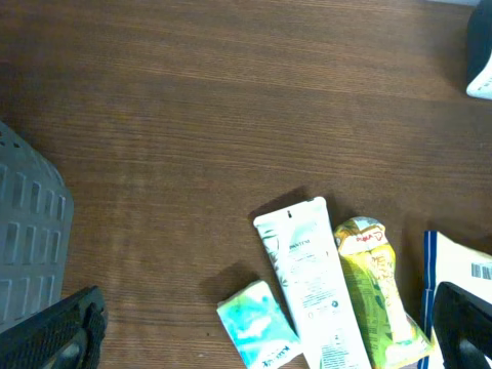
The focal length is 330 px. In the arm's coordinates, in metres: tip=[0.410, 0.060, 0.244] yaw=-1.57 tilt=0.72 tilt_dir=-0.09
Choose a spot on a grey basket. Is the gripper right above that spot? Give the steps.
Grey basket: pixel (7, 200)
Where the gripper would land: (251, 282)
Offset right in the picture ≈ -0.162 m
Offset up in the picture ≈ 0.051 m
Picture right, in the arm's axes = (cos(yaw), sin(yaw)) = (cos(-1.57), sin(-1.57)) = (0.001, -1.000)
Picture up, in the arm's axes = (-sin(yaw), cos(yaw)) = (1.000, 0.001)
Move = offset right · picture right + offset up · picture up = -0.162 · (0.001, -1.000) + 0.051 · (1.000, 0.001) = (0.051, 0.162) m
Goal = tip + move = (0.410, 0.060) + (0.051, 0.162) = (0.461, 0.222) m
Distance to move = √(0.051² + 0.162²) = 0.170 m
Lined up (within 0.02 m)? 0.170 ≥ 0.02, so no
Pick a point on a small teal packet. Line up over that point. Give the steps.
Small teal packet: pixel (264, 338)
Where the gripper would land: (251, 282)
Offset right in the picture ≈ 0.013 m
Offset up in the picture ≈ -0.050 m
Picture right, in the arm's axes = (cos(yaw), sin(yaw)) = (cos(-1.57), sin(-1.57)) = (0.001, -1.000)
Picture up, in the arm's axes = (-sin(yaw), cos(yaw)) = (1.000, 0.001)
Move = offset right · picture right + offset up · picture up = 0.013 · (0.001, -1.000) + (-0.050) · (1.000, 0.001) = (-0.050, -0.013) m
Goal = tip + move = (0.410, 0.060) + (-0.050, -0.013) = (0.360, 0.047) m
Distance to move = √((-0.050)² + (-0.013)²) = 0.052 m
Lined up to begin with (within 0.02 m)? 0.052 ≥ 0.02, so no
